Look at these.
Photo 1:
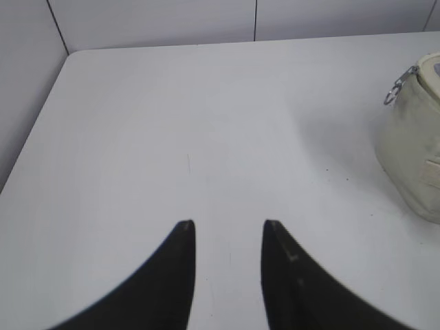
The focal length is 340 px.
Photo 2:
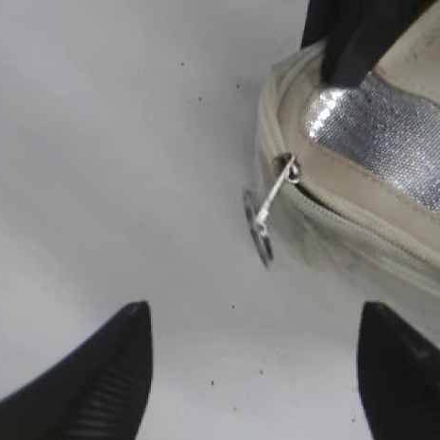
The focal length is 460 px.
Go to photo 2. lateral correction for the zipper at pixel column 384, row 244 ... 44 mm right
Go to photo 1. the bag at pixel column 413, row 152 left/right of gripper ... Right
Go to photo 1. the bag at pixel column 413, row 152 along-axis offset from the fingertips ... 269 mm
